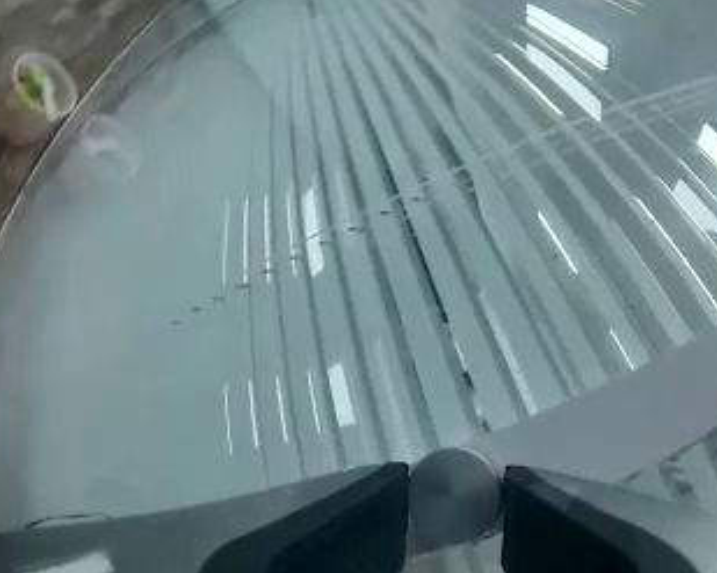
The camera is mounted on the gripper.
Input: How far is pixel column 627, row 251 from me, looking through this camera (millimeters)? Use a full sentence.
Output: From the look of it, pixel column 627, row 251 is 129mm from the camera.
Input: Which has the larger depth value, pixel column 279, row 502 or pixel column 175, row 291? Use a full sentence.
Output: Of pixel column 279, row 502 and pixel column 175, row 291, the camera is farther from pixel column 175, row 291.
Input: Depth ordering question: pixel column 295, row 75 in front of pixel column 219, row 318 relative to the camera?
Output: Nope.
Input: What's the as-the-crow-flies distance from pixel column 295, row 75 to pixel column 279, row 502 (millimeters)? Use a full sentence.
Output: A straight line from pixel column 295, row 75 to pixel column 279, row 502 would be 427mm long.
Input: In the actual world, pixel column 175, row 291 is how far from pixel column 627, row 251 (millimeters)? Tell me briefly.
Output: Straight-line distance, pixel column 175, row 291 to pixel column 627, row 251: 310mm.
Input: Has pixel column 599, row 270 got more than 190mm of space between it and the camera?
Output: Nope.
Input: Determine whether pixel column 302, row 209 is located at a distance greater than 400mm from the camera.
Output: Nope.
